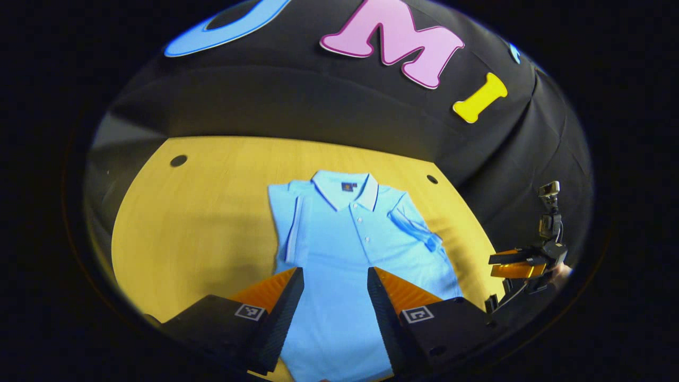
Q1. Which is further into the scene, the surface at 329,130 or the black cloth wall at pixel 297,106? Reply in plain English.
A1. I think the surface at 329,130.

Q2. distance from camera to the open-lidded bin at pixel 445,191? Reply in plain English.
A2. I'd need a view that shows the open-lidded bin, and this one doesn't.

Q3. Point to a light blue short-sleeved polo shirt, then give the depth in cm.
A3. 345,249, 28.1 centimeters

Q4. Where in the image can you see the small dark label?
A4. 348,186

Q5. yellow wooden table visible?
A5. Yes.

